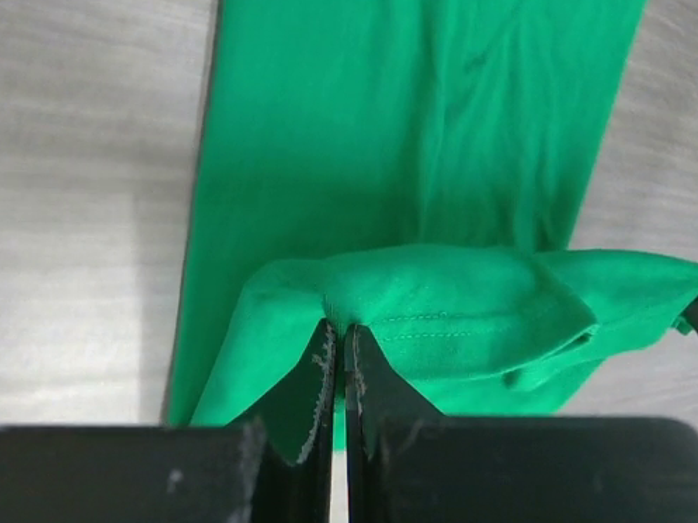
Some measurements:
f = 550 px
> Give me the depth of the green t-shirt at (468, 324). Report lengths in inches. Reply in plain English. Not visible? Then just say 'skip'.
The green t-shirt at (468, 324) sits about 7.2 in away.
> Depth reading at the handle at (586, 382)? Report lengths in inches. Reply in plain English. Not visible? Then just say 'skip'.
skip
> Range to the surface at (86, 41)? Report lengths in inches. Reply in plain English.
I'd say 6.9 in.
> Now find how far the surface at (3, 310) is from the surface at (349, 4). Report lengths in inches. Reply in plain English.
Around 6.5 in.
